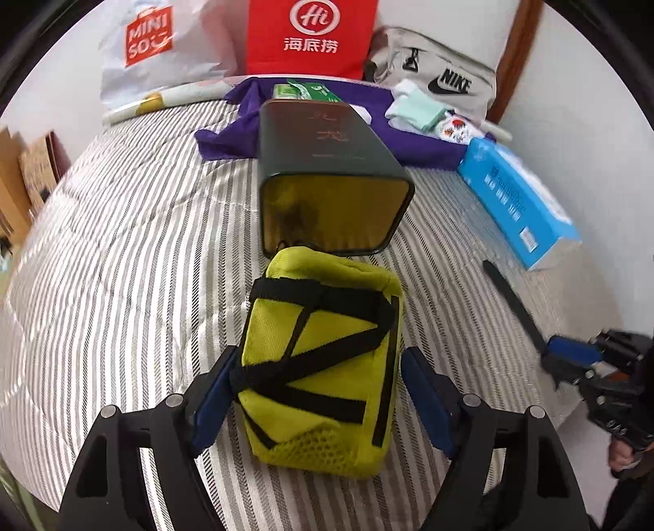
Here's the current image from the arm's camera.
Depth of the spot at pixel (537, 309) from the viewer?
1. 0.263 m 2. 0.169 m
2

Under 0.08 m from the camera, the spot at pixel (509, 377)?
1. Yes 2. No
2

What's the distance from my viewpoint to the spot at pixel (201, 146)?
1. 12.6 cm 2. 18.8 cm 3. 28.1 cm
2

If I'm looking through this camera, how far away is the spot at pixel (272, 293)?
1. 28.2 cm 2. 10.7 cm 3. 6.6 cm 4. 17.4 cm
2

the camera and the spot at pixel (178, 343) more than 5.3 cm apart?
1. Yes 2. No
1

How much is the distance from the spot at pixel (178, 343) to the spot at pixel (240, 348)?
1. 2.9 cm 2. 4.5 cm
2

